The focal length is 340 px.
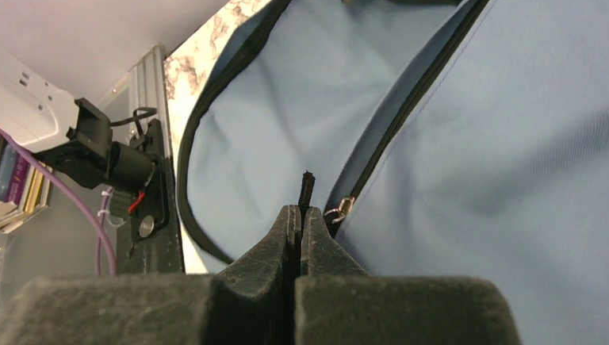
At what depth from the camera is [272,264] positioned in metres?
0.084

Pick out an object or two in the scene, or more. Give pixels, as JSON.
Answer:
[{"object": "small metal slider", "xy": [342, 207]}]

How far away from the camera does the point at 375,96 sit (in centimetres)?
23.8

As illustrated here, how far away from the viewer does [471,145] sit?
18.4cm

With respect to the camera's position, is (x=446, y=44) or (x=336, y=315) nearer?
(x=336, y=315)

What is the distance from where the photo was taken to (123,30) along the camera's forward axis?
62.9cm

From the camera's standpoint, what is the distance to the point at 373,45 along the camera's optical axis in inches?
10.04

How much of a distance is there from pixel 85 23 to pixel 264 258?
694 millimetres

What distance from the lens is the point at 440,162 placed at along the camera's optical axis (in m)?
0.189

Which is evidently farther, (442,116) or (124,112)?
(124,112)

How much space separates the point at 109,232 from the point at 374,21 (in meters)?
0.499

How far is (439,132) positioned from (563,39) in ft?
0.280

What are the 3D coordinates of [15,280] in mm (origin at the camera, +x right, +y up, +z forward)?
(-547, -204, 665)

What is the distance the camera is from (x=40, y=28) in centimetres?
59.2

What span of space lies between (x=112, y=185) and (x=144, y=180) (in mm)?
40

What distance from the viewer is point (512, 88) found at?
0.613 ft

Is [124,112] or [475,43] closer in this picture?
[475,43]

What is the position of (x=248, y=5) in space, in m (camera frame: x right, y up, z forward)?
(-0.088, 0.265, 0.543)
